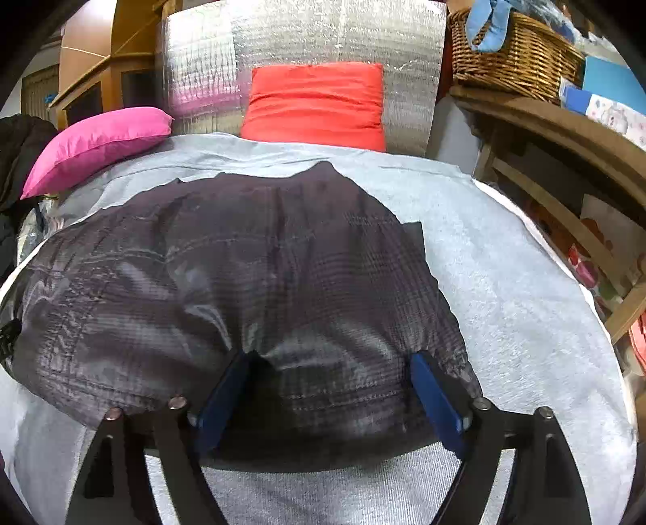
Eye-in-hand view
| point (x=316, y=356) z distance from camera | 115 mm |
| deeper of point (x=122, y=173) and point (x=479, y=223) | Point (x=122, y=173) |
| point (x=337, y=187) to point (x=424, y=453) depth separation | 119 mm |
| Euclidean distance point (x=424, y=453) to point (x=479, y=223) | 316 mm |
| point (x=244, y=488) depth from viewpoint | 94 mm |
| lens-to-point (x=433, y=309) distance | 129 mm |
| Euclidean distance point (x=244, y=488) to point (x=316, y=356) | 87 mm |
